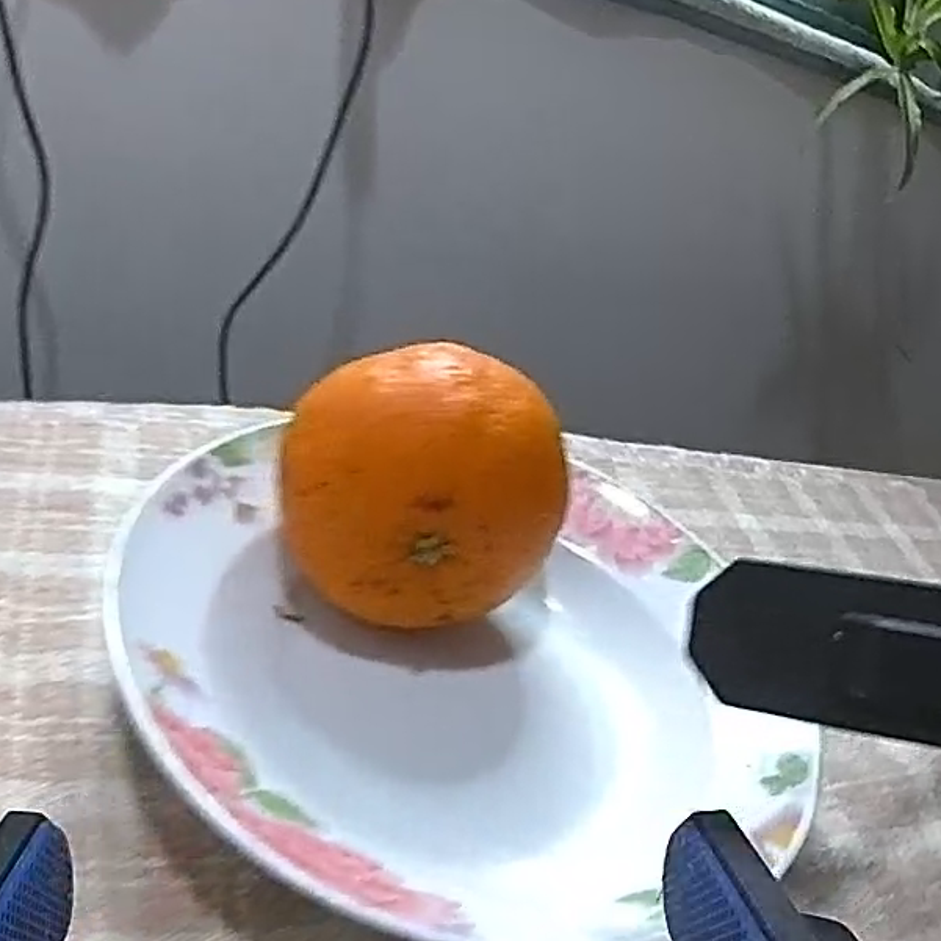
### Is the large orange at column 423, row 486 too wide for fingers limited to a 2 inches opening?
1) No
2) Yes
2

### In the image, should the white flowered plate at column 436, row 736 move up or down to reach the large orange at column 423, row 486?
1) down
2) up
2

